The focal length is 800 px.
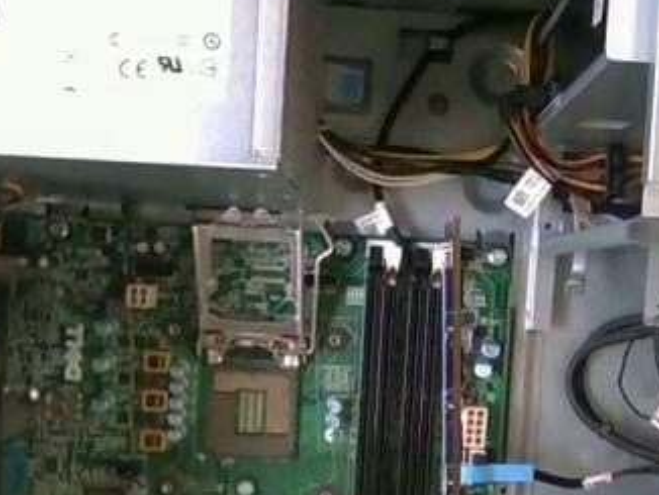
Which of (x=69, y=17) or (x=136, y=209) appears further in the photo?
(x=136, y=209)

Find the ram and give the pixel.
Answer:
(455, 372)

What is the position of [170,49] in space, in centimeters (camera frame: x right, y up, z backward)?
(-4.5, 5.6, -23.9)

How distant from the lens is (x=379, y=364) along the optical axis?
0.368 m

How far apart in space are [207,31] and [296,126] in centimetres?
4.8

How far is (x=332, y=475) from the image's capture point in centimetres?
37.2

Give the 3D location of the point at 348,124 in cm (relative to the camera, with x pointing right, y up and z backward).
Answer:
(1.0, 5.8, -38.8)

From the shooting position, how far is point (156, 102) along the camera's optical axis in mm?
238

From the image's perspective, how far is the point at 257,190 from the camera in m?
0.292

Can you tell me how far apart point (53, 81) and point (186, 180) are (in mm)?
53

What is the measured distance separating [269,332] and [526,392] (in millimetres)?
129

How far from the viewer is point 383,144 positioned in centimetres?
38.2

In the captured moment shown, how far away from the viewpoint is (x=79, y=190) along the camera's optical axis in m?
0.356

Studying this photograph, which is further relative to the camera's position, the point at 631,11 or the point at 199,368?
the point at 199,368

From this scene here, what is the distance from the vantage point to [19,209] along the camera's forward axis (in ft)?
1.264

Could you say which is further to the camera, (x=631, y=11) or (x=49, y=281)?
(x=49, y=281)

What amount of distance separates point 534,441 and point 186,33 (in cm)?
25.4

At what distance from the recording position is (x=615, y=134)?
1.067 ft
